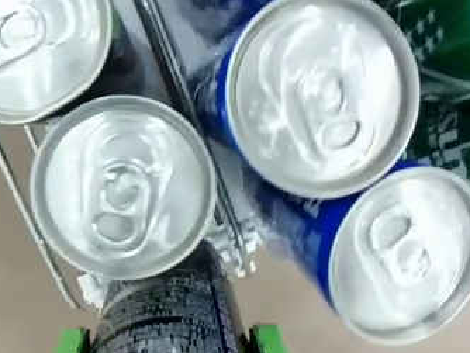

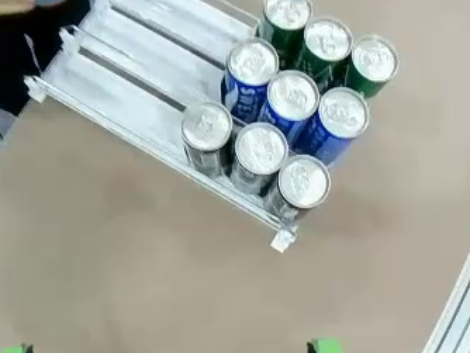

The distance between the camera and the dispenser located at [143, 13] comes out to 65.0 cm.
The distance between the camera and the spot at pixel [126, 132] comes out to 61.0 cm.
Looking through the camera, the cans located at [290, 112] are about 48.8 cm away.
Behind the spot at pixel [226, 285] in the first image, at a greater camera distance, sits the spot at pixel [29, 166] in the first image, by 9.2 cm.
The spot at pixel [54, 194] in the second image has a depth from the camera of 59.7 cm.
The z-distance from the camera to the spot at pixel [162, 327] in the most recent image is 57.3 cm.
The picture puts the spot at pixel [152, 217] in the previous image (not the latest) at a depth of 13.8 cm.
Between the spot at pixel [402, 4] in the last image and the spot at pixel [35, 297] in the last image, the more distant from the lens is the spot at pixel [402, 4] in the last image.
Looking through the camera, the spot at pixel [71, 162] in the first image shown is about 13.3 cm away.
